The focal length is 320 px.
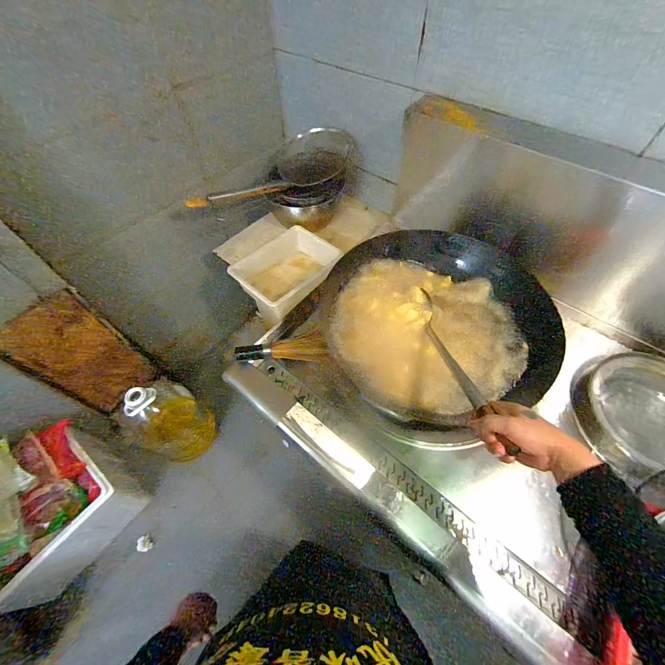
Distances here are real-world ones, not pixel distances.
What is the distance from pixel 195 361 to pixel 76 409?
46.5cm

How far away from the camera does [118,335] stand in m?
1.235

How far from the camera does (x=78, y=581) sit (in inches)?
48.84

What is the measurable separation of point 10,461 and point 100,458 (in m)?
0.279

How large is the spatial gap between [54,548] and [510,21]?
2.098m

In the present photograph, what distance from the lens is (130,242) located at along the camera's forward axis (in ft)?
3.810

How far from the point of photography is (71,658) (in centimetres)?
116.6

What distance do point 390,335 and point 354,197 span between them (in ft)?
2.368

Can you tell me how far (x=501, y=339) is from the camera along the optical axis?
77.1cm

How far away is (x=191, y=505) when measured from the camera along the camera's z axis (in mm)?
1429

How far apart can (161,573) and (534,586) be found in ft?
4.613

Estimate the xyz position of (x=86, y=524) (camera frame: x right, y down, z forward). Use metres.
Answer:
(-0.950, 0.740, 1.237)

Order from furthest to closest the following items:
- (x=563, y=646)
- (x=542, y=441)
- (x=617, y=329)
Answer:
(x=617, y=329)
(x=563, y=646)
(x=542, y=441)

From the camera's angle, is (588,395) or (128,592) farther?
(128,592)

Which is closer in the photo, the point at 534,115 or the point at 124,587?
the point at 534,115

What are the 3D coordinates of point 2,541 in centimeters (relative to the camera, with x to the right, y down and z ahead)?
(-111.0, 70.4, 107.8)

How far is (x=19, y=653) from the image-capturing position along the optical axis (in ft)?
3.594

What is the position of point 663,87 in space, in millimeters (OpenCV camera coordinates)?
(660, -490, 639)

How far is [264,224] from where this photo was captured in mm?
1219

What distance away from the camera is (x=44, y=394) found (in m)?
1.137

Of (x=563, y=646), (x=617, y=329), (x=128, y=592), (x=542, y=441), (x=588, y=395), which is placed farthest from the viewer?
(x=128, y=592)

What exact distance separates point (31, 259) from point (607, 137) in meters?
1.480

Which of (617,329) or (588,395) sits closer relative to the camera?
(588,395)
